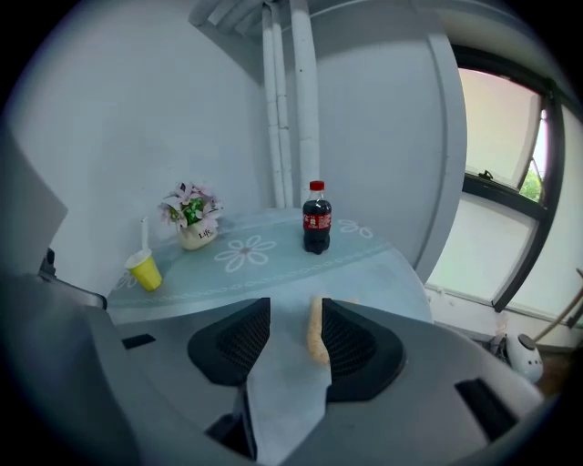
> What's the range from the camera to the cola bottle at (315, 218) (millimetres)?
269 mm
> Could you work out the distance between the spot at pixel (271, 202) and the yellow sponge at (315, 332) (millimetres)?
1002 mm
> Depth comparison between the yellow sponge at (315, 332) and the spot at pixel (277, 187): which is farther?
the spot at pixel (277, 187)
